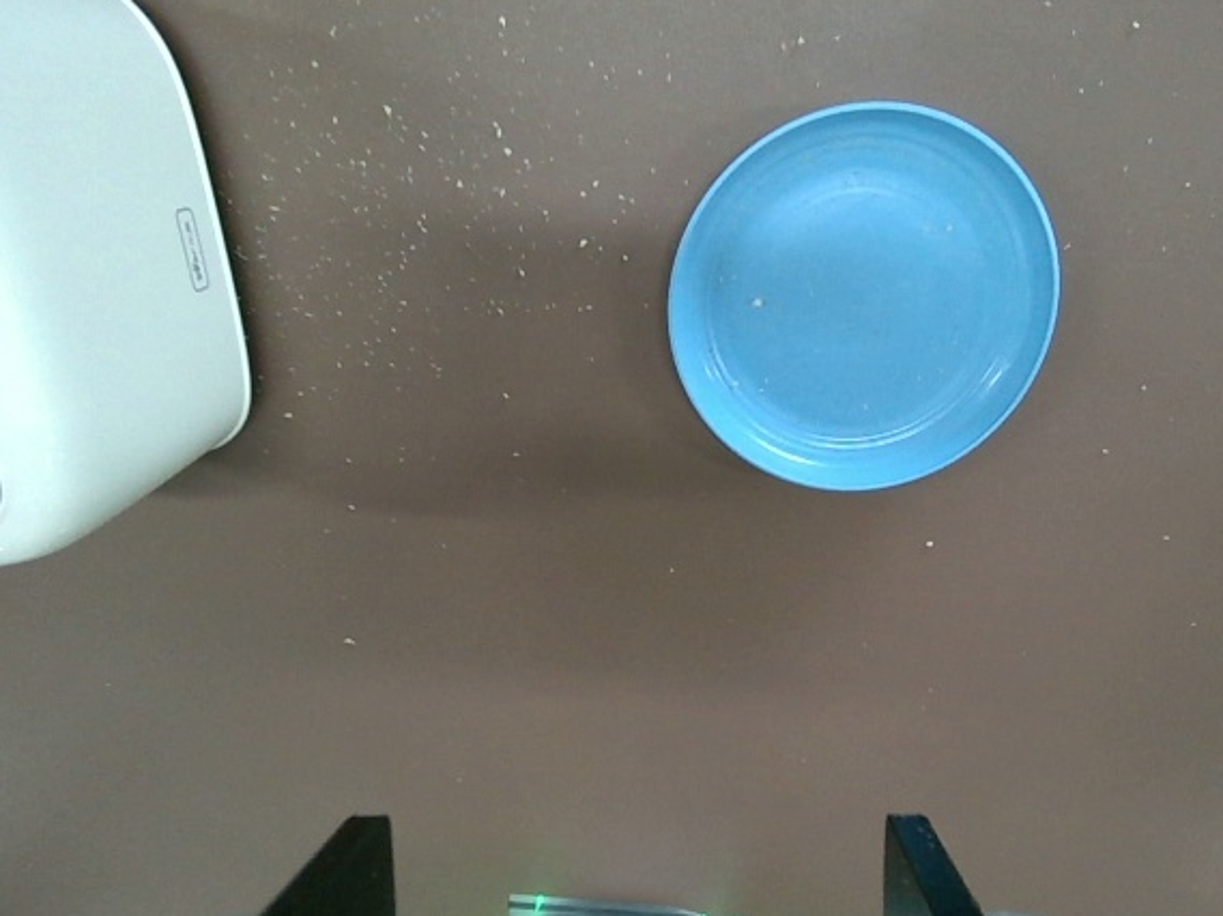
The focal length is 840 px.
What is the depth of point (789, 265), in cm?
43.2
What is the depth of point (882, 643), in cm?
55.1
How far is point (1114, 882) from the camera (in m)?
0.655
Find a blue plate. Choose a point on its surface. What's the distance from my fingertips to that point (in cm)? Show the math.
Where the fingertips would meet: pixel (643, 831), depth ≈ 16.4 cm
Blue plate: pixel (867, 282), depth ≈ 43.7 cm
Ahead = object depth - fingertip depth = 43.7 - 16.4 = 27.3 cm
Right of the fingertips ≈ 10.1 cm
Down from the fingertips ≈ -18.5 cm
Distance = sqrt(ahead^2 + right^2 + down^2) = sqrt(27.3^2 + 10.1^2 + (-18.5)^2) = 34.5 cm
